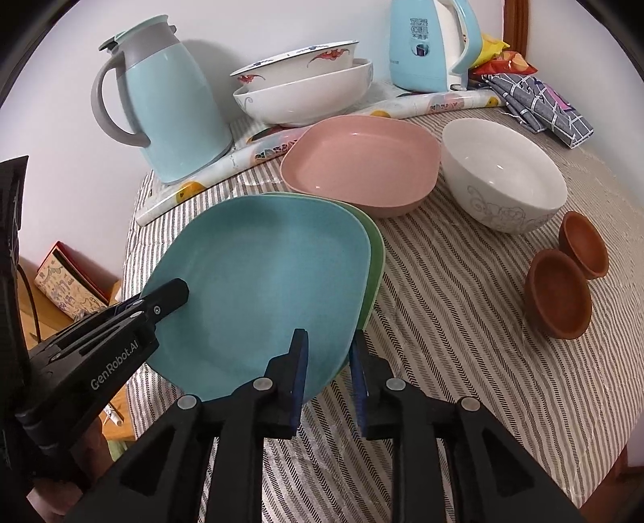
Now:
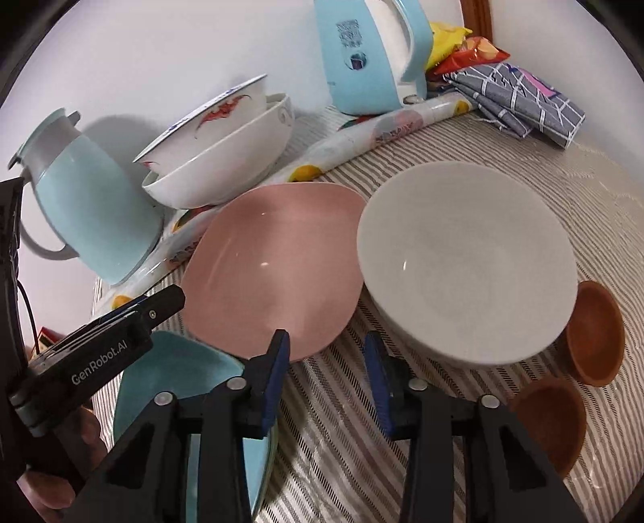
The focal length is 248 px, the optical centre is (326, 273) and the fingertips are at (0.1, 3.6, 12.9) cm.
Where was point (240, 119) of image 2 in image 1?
[339, 66]
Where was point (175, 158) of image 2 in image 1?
[280, 78]
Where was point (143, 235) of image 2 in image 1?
[216, 142]
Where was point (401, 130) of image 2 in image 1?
[448, 106]
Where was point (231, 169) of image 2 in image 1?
[324, 98]
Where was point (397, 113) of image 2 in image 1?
[446, 94]
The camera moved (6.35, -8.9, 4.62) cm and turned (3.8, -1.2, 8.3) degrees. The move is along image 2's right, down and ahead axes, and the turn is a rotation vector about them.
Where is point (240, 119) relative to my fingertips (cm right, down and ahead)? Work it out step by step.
Match in image 1: (339, 66)
Lens distortion: too large to triangulate
Depth by eye ≈ 18.4 cm
Right of the camera ≈ -7.9 cm
Down from the camera ≈ -14.1 cm
Offset = (right, down, depth) − fingertips = (-7.9, -14.1, 18.4) − (0.1, 3.6, 12.9) = (-8.0, -17.7, 5.5) cm
Between the fingers? no
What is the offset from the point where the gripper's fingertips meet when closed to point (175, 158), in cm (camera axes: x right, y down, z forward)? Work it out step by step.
Match in image 1: (280, 78)
Lens distortion: too large to triangulate
Depth by eye ≈ 17.6 cm
Right of the camera ≈ -13.7 cm
Down from the camera ≈ -10.4 cm
Offset = (right, down, depth) − fingertips = (-13.7, -10.4, 17.6) − (0.1, 3.6, 12.9) = (-13.8, -14.0, 4.7) cm
Between the fingers? no
